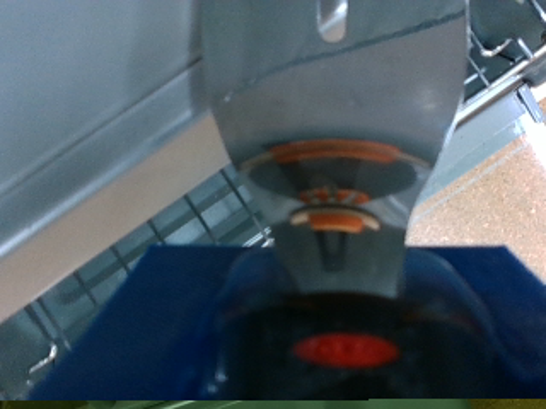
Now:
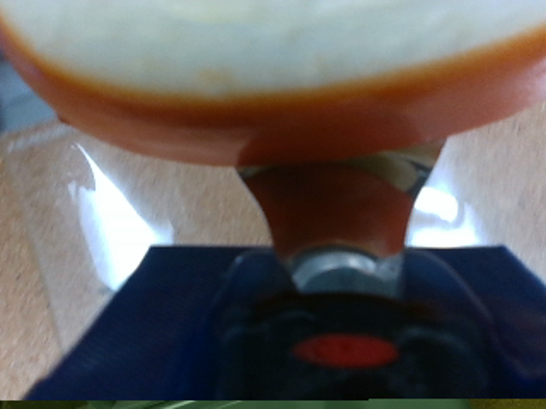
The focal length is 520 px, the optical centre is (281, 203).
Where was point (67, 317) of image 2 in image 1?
out of view
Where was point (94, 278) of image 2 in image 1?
out of view
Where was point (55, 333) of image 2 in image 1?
out of view
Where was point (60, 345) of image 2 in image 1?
out of view
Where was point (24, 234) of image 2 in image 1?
out of view
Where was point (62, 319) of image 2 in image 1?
out of view
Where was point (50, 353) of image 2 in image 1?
out of view
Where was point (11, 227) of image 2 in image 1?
out of view
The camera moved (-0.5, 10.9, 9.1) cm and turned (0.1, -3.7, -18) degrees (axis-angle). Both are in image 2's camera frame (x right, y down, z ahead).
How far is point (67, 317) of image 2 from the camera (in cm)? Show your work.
Same point in image 1: out of view, so can't triangulate
Depth ≈ 24.9 cm
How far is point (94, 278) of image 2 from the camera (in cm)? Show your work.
Same point in image 1: out of view, so can't triangulate
Depth ≈ 25.0 cm
